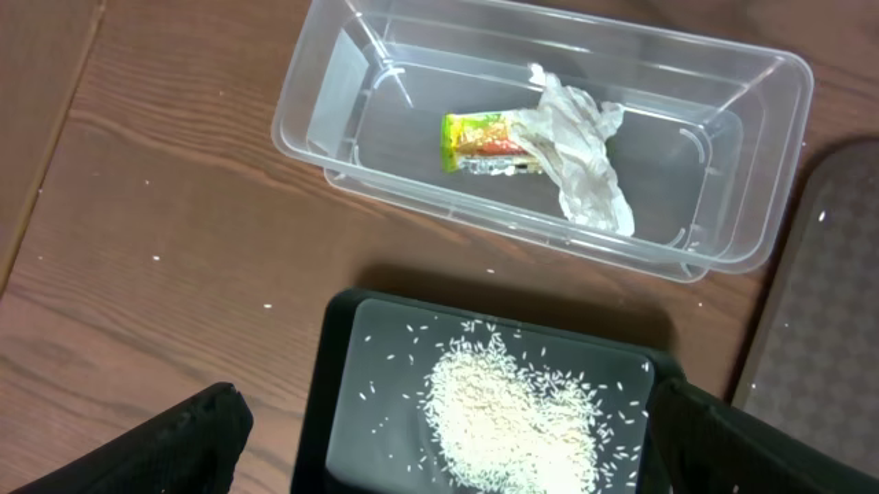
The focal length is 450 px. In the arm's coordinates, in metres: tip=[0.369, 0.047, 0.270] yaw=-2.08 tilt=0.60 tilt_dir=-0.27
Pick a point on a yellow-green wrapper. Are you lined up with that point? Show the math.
Yellow-green wrapper: pixel (484, 144)
Going straight down, the gripper lands at: (493, 329)
Offset right in the image ≈ -0.006 m
Offset up in the image ≈ 0.147 m
Image right, in the arm's axes = (cos(yaw), sin(yaw)) = (cos(-2.08), sin(-2.08)) = (-0.487, -0.873)
Image up, in the arm's axes = (-sin(yaw), cos(yaw)) = (0.873, -0.487)
Move = offset right * image right + offset up * image up = -0.006 * (-0.487, -0.873) + 0.147 * (0.873, -0.487) = (0.131, -0.066) m
New position = tip + move = (0.369, 0.047) + (0.131, -0.066) = (0.500, -0.019) m
Distance to move = sqrt(0.131^2 + (-0.066)^2) = 0.147 m
Lined up (within 0.02 m)? 0.147 >= 0.02, so no
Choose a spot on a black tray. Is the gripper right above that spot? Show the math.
Black tray: pixel (389, 389)
Going straight down, the gripper lands at: (493, 329)
Offset right in the image ≈ -0.089 m
Offset up in the image ≈ -0.052 m
Image right, in the arm's axes = (cos(yaw), sin(yaw)) = (cos(-2.08), sin(-2.08)) = (-0.487, -0.873)
Image up, in the arm's axes = (-sin(yaw), cos(yaw)) = (0.873, -0.487)
Move = offset right * image right + offset up * image up = -0.089 * (-0.487, -0.873) + (-0.052) * (0.873, -0.487) = (-0.002, 0.103) m
New position = tip + move = (0.369, 0.047) + (-0.002, 0.103) = (0.367, 0.150) m
Distance to move = sqrt((-0.002)^2 + 0.103^2) = 0.103 m
Lined up (within 0.02 m)? 0.103 >= 0.02, so no
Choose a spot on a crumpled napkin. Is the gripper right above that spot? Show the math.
Crumpled napkin: pixel (584, 155)
Going straight down, the gripper lands at: (493, 329)
Offset right in the image ≈ 0.067 m
Offset up in the image ≈ 0.127 m
Image right, in the arm's axes = (cos(yaw), sin(yaw)) = (cos(-2.08), sin(-2.08)) = (-0.487, -0.873)
Image up, in the arm's axes = (-sin(yaw), cos(yaw)) = (0.873, -0.487)
Move = offset right * image right + offset up * image up = 0.067 * (-0.487, -0.873) + 0.127 * (0.873, -0.487) = (0.078, -0.120) m
New position = tip + move = (0.369, 0.047) + (0.078, -0.120) = (0.447, -0.073) m
Distance to move = sqrt(0.078^2 + (-0.120)^2) = 0.143 m
Lined up (within 0.02 m)? 0.143 >= 0.02, so no
